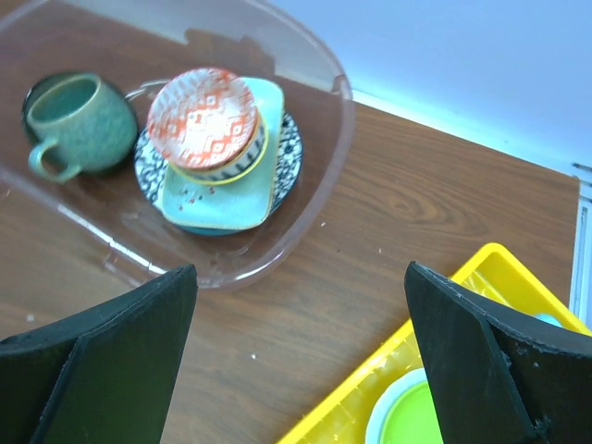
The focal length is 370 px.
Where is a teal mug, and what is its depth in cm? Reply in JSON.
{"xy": [83, 122], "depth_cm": 40.8}
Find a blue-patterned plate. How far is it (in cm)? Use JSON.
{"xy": [149, 162], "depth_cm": 47.1}
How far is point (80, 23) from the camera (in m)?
0.456
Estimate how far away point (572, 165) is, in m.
0.585
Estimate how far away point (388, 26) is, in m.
0.495
